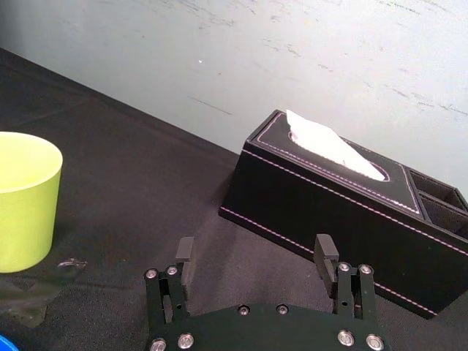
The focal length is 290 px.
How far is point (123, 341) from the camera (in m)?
0.187
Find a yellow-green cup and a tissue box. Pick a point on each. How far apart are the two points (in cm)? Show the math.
Yellow-green cup: at (31, 160), depth ≈ 20.3 cm
Tissue box: at (402, 224), depth ≈ 24.8 cm
Offset across the image ≈ 29.4 cm
Depth offset = 24.8 − 20.3 = 4.5 cm
Total distance = √(offset across the image² + depth offset²) = √(29.4² + 4.5²) = 29.7 cm
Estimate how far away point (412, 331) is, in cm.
26.7
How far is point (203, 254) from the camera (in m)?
0.266
